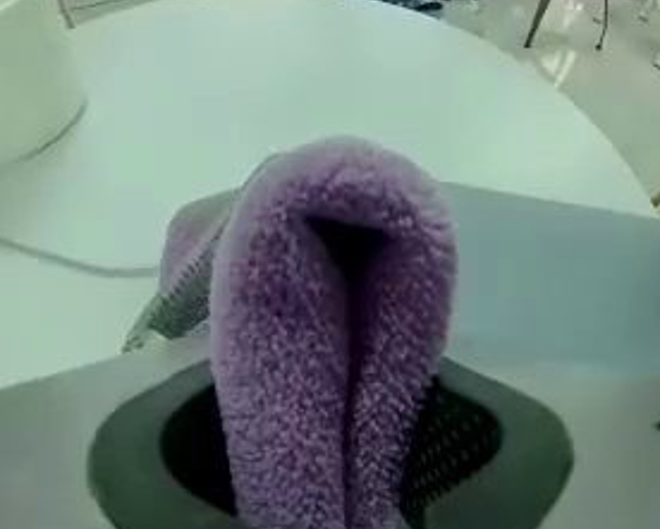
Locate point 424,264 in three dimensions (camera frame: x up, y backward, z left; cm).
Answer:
(0.0, -6.6, -1.7)

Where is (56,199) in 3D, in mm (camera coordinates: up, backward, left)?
(25, -161, 143)

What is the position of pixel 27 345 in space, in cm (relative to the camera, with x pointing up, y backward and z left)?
(-4.3, -13.1, 12.4)

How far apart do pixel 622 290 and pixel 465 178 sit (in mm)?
92

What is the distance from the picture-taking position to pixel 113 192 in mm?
165

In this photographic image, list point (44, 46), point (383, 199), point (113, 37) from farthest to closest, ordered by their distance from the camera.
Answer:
1. point (113, 37)
2. point (44, 46)
3. point (383, 199)

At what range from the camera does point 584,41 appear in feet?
4.844

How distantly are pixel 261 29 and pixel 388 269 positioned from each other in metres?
0.255

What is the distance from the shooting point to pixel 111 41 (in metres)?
0.223

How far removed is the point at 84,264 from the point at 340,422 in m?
0.136

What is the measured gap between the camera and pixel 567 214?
0.160 meters

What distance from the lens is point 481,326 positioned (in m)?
0.138

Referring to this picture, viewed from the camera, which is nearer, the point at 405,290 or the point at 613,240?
the point at 405,290

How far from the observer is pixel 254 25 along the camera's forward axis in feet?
0.780

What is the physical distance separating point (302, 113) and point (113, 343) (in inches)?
5.95

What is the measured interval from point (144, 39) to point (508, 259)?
293 mm

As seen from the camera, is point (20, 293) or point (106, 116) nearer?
point (20, 293)

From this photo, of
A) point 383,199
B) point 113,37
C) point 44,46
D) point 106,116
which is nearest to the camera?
point 383,199

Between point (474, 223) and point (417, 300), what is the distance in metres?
0.102

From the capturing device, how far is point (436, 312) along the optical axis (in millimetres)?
69

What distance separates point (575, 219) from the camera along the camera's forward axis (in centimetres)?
15.9

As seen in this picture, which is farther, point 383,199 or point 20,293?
point 20,293

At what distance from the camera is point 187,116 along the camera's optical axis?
0.190 meters
